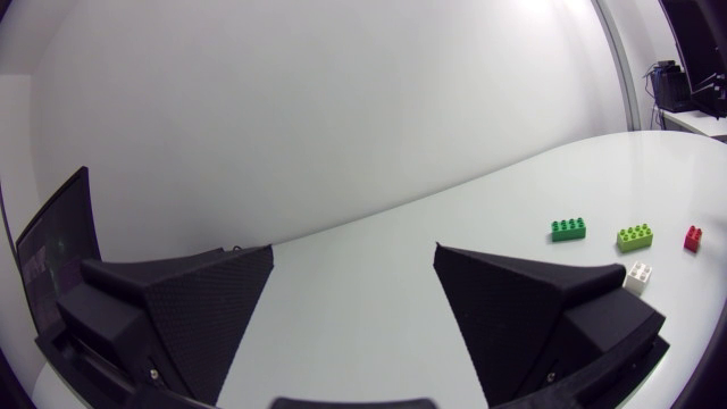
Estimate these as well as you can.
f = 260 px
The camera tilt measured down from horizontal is 15°.
